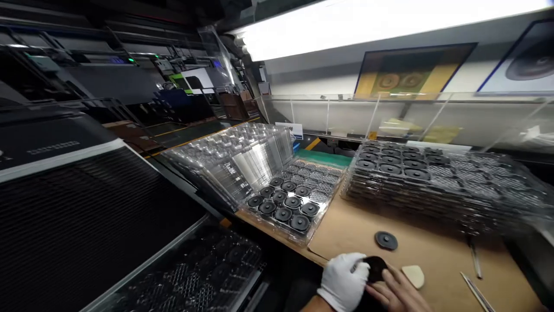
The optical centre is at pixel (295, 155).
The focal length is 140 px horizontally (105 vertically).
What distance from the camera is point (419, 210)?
47.6cm

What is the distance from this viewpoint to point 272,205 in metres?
0.56

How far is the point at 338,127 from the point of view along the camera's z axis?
0.79 meters

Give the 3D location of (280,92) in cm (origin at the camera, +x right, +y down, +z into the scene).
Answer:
(-8.5, -49.0, 81.2)

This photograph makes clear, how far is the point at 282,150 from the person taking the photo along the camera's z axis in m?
0.73

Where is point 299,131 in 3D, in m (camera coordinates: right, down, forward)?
(0.027, -0.206, 0.909)

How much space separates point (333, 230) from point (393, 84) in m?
0.77

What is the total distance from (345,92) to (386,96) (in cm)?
17.0

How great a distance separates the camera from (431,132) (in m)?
0.59

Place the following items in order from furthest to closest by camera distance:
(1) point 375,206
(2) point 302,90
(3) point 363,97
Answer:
(2) point 302,90 → (3) point 363,97 → (1) point 375,206

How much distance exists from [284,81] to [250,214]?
93.4 cm

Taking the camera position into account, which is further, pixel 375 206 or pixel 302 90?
pixel 302 90

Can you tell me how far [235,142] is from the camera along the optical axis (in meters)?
0.63

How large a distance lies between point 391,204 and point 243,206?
571 millimetres

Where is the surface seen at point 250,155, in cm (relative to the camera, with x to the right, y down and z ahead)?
(-17.6, 0.1, 54.9)

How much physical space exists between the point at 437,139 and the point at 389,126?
0.676ft

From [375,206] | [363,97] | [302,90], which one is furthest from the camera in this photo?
[302,90]

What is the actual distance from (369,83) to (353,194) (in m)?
0.63

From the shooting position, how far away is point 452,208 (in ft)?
1.41

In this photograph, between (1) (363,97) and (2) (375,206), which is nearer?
(2) (375,206)

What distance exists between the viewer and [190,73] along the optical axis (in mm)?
5642

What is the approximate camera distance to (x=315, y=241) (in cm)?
45.6
